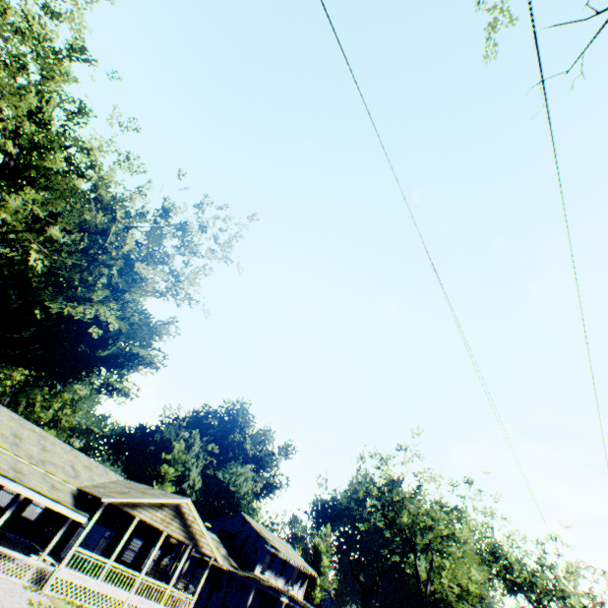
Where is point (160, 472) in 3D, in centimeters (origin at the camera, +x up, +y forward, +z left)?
(-2385, 4433, 2021)

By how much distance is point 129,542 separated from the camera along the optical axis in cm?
2424

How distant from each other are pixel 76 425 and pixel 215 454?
46.8 meters

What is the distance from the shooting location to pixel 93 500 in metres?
22.1

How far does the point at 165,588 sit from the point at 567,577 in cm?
5407

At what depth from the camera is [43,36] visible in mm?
13780

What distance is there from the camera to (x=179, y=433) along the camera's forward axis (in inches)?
2206

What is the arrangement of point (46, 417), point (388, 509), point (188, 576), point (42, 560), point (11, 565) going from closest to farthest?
point (11, 565) → point (42, 560) → point (188, 576) → point (388, 509) → point (46, 417)

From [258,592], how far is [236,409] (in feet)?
106

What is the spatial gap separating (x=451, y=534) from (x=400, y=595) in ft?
192

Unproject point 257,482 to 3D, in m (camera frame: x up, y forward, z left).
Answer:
(-31.42, 55.12, 8.22)

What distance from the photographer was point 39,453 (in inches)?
855

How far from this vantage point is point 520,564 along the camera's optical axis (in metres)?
54.4

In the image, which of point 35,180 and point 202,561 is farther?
point 202,561

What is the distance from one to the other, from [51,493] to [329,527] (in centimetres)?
6412

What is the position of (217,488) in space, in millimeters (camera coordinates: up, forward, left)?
(-29923, 50833, 13952)

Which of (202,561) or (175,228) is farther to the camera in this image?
(202,561)

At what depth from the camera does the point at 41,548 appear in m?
19.4

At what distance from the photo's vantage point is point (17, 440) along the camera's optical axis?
68.9ft

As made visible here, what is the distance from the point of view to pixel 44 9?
42.9ft

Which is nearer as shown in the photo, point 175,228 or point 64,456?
point 175,228

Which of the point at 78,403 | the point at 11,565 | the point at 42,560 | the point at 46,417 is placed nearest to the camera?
the point at 11,565

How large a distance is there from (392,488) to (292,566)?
17.4 m
